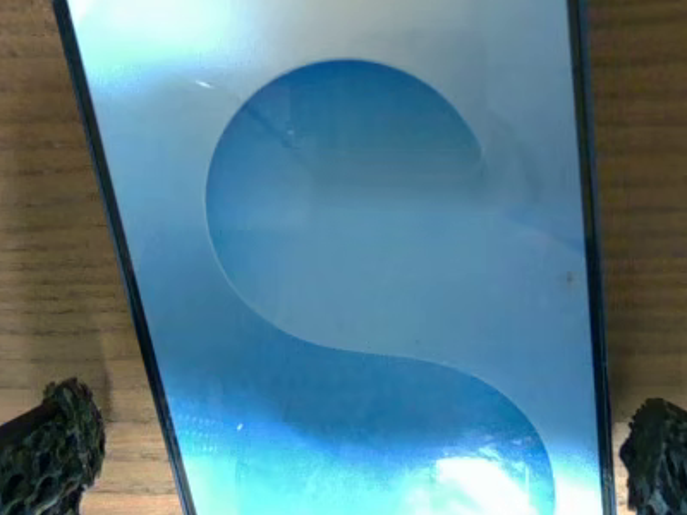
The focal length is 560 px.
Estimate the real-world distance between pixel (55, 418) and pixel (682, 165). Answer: 109 millimetres
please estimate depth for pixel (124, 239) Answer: 86 millimetres
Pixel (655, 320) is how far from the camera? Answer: 98 millimetres
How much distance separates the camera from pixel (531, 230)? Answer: 80 millimetres
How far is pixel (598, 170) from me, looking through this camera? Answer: 92 millimetres
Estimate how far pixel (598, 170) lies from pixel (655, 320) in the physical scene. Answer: 30 millimetres
